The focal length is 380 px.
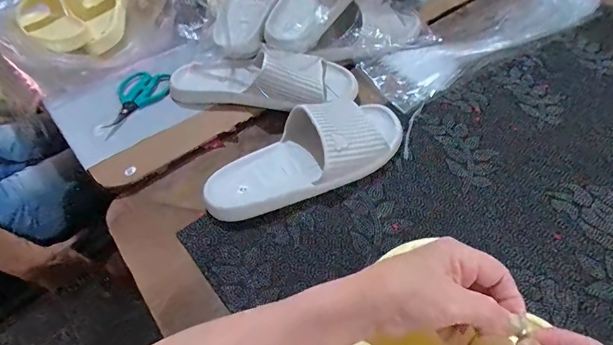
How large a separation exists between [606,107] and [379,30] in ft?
1.156

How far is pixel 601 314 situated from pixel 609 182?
7.12 inches

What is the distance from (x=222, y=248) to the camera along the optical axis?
42.4 centimetres

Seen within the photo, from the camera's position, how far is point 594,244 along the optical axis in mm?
405

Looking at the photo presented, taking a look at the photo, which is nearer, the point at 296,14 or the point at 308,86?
the point at 308,86

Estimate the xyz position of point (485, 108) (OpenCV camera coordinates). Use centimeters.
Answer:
(26.5, -9.5, 56.2)

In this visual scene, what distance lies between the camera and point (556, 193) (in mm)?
450

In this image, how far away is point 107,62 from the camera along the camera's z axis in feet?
2.123

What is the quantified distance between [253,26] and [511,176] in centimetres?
44.3

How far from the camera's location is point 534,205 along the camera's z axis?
44.2 cm

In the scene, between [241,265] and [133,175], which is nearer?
[241,265]

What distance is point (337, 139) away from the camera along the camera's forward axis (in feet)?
1.479

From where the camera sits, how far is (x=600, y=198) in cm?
44.2

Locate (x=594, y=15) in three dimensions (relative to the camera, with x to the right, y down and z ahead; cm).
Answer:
(51.6, -28.1, 67.7)

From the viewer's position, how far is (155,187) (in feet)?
1.648

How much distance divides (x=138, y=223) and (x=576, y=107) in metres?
0.622

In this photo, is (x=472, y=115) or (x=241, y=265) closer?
(x=241, y=265)

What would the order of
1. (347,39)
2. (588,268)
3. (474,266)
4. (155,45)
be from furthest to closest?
(155,45) → (347,39) → (588,268) → (474,266)

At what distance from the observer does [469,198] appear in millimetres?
456

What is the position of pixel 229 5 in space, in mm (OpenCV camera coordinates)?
(-132, -288, 652)

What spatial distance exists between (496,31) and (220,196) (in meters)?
0.557

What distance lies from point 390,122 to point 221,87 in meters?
0.265

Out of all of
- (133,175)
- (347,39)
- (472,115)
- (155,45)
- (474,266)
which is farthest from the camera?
(155,45)
